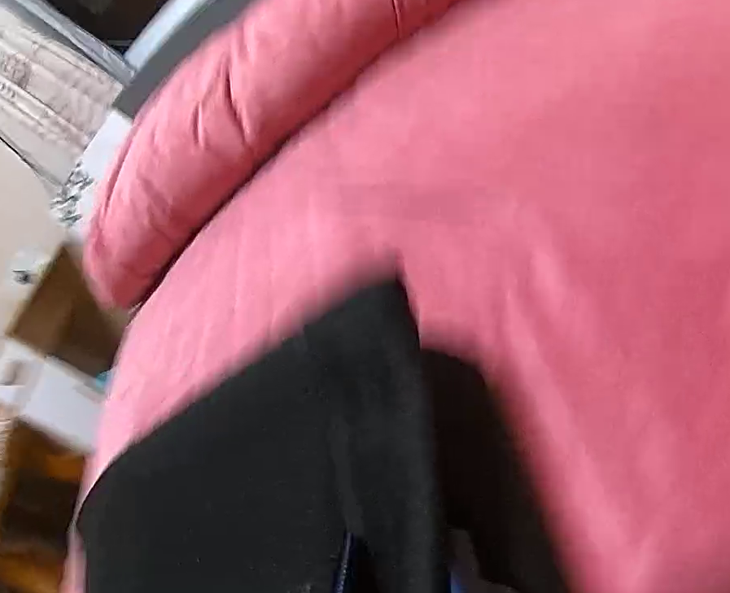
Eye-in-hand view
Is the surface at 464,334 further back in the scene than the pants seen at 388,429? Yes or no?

Yes.

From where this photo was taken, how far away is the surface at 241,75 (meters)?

0.613 m.

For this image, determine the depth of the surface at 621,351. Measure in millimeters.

158 mm.

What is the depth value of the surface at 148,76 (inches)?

64.0 in.

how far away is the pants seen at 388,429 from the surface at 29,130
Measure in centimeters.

224.1 cm.

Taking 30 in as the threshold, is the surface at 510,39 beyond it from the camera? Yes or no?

No.

